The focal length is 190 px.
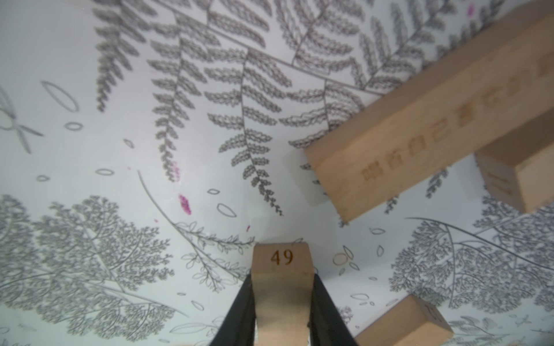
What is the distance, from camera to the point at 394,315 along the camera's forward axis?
0.11 m

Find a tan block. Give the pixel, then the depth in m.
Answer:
(281, 299), 0.080 m

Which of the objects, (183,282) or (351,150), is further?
(183,282)

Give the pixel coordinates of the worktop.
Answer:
[45, 45]

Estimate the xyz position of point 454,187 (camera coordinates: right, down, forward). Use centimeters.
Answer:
(7.5, 0.5, 8.3)

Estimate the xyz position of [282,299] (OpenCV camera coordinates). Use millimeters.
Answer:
(1, 48, 80)

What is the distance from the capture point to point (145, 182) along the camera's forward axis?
0.07 m

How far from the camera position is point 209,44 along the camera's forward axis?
0.184ft

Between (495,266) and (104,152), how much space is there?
7.57 inches

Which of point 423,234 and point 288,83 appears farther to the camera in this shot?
point 423,234

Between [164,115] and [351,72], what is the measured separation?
62mm

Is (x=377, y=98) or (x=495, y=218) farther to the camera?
(x=495, y=218)

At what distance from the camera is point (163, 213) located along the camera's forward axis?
0.256 feet

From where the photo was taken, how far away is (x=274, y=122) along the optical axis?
67mm

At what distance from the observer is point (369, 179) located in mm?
62

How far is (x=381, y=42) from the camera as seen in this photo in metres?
0.06

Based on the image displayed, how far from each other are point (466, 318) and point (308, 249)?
13.0cm

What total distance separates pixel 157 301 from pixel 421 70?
0.15m

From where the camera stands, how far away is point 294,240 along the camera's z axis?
8.9cm
